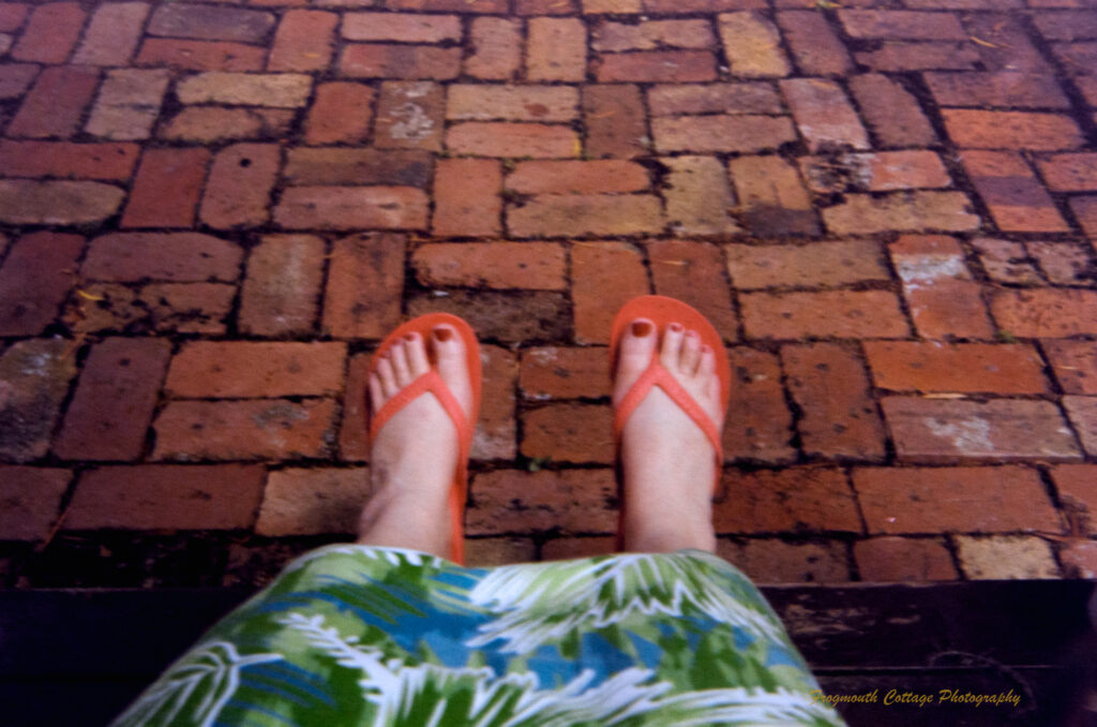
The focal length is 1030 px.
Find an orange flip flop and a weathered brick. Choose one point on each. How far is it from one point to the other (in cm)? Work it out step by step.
Orange flip flop: at (445, 401), depth ~ 114.7 cm
Weathered brick: at (166, 498), depth ~ 113.3 cm
Offset across the image ~ 32.3 cm
Depth offset = 114.7 - 113.3 = 1.4 cm
Total distance = sqrt(offset across the image**2 + depth offset**2) = sqrt(32.3**2 + 1.4**2) = 32.3 cm
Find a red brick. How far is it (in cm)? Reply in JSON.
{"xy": [977, 429], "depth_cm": 120.8}
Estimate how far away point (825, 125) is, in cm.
151.2
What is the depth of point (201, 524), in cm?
111.7
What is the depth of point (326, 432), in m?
1.187
